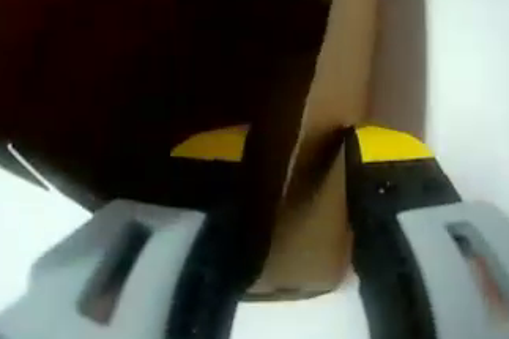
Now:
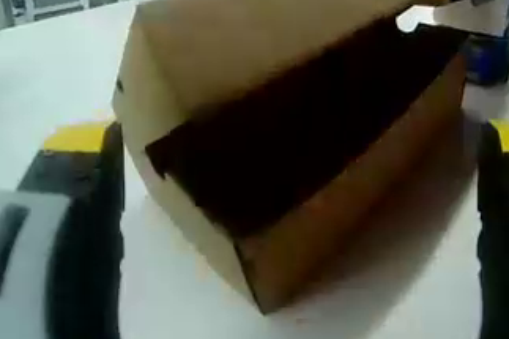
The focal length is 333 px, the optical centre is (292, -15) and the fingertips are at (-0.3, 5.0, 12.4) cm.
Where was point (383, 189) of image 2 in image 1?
[370, 60]
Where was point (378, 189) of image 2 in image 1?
[367, 63]
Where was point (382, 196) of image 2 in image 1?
[371, 68]
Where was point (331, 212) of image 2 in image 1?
[334, 124]
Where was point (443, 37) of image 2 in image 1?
out of view
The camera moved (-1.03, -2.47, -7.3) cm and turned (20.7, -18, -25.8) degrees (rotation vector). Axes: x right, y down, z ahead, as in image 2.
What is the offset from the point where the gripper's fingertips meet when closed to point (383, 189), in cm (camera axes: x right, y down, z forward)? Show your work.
In image 1: (370, 60)
Lens distortion: too large to triangulate
Depth by eye ≈ 21.1 cm
Right of the camera ≈ 6.9 cm
Down from the camera ≈ 15.5 cm
Offset = (right, down, depth) - fingertips = (6.9, 15.5, 21.1) - (-0.3, 5.0, 12.4) = (7.2, 10.5, 8.7) cm
Between the fingers? no
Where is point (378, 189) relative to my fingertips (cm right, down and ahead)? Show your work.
In image 1: (367, 63)
Lens distortion: too large to triangulate
Depth by eye ≈ 20.4 cm
Right of the camera ≈ 6.3 cm
Down from the camera ≈ 14.9 cm
Offset = (right, down, depth) - fingertips = (6.3, 14.9, 20.4) - (-0.3, 5.0, 12.4) = (6.6, 9.9, 8.0) cm
Between the fingers? no
